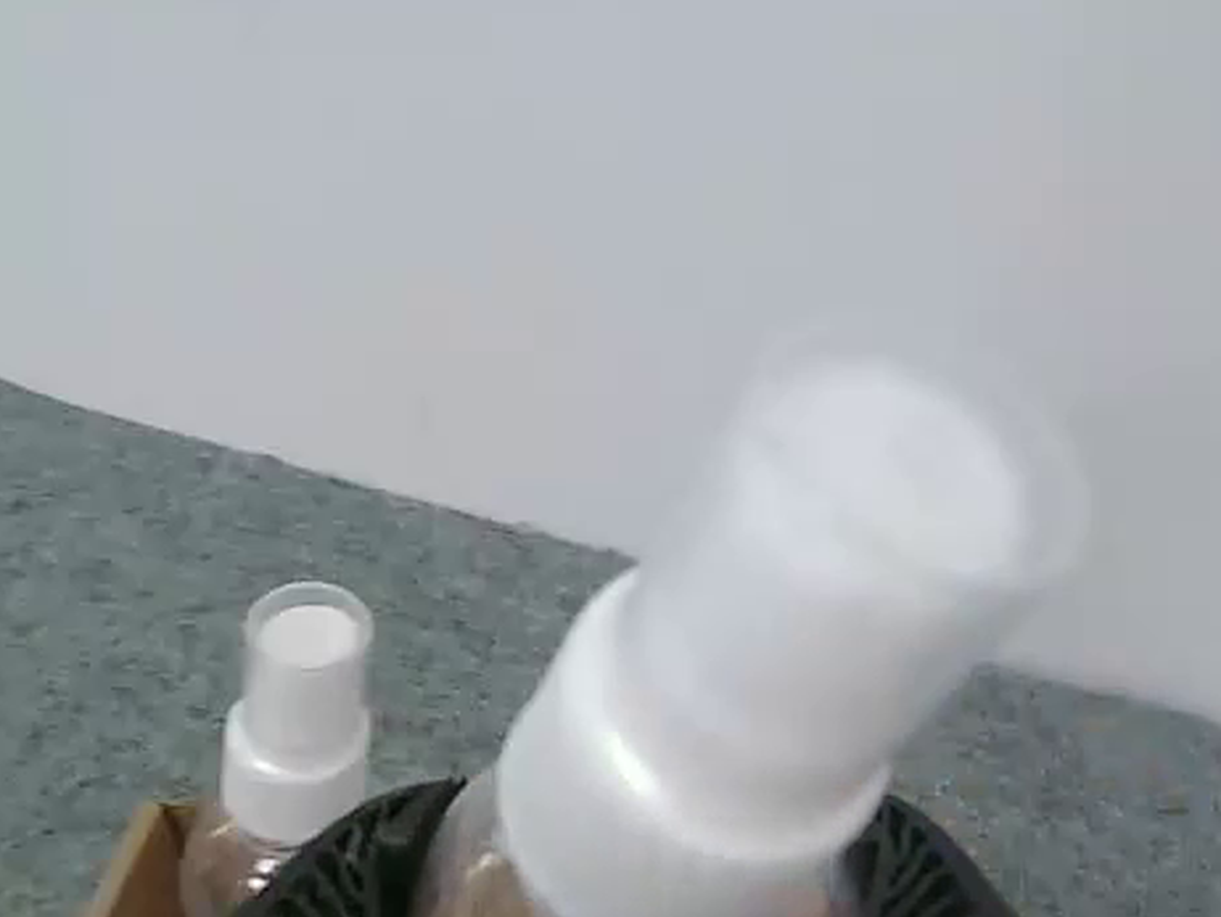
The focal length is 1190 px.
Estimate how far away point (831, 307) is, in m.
0.386
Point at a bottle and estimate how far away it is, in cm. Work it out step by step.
Pixel: (294, 754)
Endpoints: (224, 751), (364, 788)
Apparent span = sqrt((364 - 224)^2 + (788 - 751)^2) = 145 px
Real span ≈ 2.8 cm
Depth = focal length * real span / apparent span = 1190 * 2.8 / 145 = 23.0 cm
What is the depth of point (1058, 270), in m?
0.362
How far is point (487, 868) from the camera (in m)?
0.109
